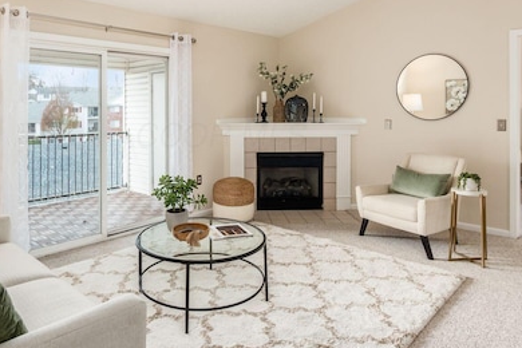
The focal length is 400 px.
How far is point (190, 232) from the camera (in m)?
2.771
